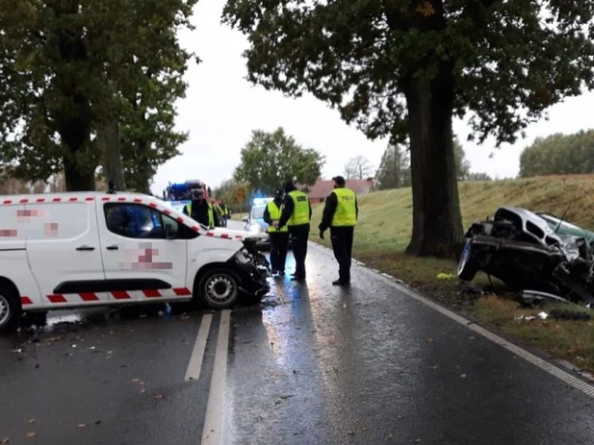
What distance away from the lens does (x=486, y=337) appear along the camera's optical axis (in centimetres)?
795

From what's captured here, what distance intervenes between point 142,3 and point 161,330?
13.6 m

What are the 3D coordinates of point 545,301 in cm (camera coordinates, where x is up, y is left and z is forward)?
(-112, -353, 992)

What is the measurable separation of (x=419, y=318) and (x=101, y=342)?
13.5 feet

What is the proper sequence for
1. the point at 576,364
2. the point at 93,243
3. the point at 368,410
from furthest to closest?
the point at 93,243, the point at 576,364, the point at 368,410

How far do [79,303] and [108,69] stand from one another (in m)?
12.0

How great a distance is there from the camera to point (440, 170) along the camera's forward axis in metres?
16.1

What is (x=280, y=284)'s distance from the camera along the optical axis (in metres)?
13.5

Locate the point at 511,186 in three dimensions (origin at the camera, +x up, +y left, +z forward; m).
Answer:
(1.71, -10.38, 34.05)

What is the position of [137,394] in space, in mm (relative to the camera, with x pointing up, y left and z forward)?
(-1555, 1438, 6373)

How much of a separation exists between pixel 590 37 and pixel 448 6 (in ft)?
11.5

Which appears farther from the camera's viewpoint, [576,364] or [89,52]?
[89,52]

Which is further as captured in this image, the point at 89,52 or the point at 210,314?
the point at 89,52

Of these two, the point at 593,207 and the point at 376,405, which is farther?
the point at 593,207

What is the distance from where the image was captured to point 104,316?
11.2 m

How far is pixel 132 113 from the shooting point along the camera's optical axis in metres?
25.3

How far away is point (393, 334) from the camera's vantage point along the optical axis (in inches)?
328

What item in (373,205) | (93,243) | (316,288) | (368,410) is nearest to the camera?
(368,410)

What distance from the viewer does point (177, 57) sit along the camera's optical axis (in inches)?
884

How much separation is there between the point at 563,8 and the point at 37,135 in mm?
15114

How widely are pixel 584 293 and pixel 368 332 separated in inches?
145

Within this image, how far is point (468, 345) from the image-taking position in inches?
299

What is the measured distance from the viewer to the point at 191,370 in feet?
23.4
